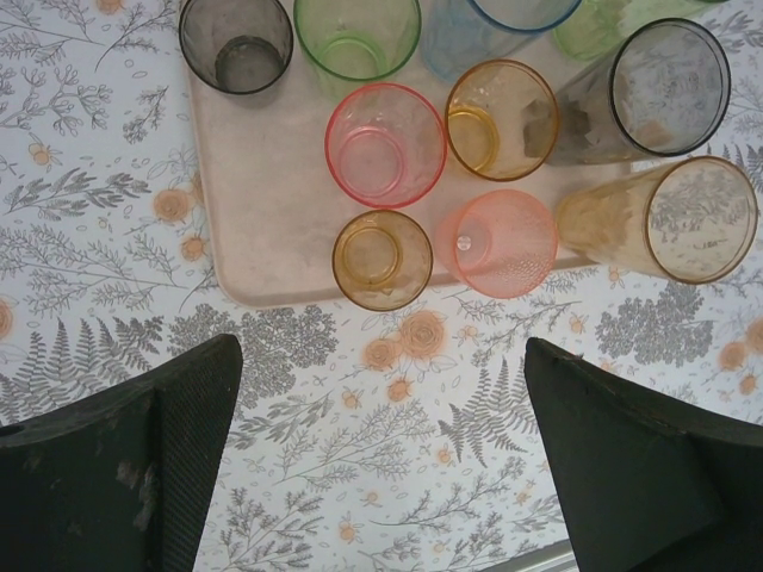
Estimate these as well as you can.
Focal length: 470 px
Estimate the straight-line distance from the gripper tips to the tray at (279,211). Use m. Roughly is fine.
0.28 m

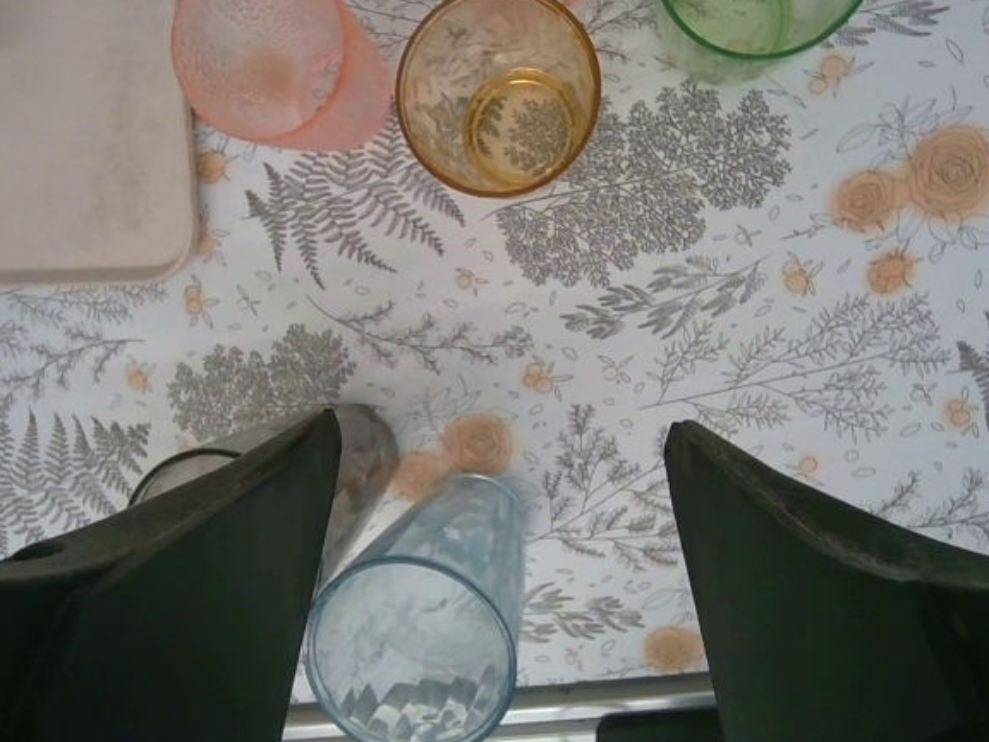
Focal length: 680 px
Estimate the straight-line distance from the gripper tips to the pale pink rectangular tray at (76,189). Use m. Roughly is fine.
0.37 m

